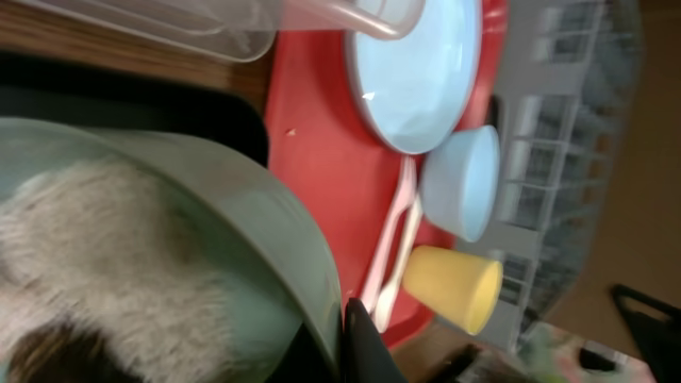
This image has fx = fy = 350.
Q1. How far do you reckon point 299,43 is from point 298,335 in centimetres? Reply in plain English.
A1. Measured point to point, point 299,43 and point 298,335 are 19.0 cm apart.

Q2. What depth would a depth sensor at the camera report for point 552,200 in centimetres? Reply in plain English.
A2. The photo places point 552,200 at a depth of 38.2 cm.

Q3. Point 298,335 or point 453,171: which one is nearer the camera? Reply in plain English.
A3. In the depth comparison of point 298,335 and point 453,171, the closer one is point 298,335.

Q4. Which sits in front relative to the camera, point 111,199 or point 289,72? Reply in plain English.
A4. In the comparison between point 111,199 and point 289,72, the closer to the camera is point 111,199.

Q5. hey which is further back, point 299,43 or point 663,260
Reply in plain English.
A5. Of point 299,43 and point 663,260, the camera is farther from point 663,260.

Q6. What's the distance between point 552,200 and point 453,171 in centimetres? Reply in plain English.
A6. distance from point 552,200 to point 453,171 is roughly 15.4 cm

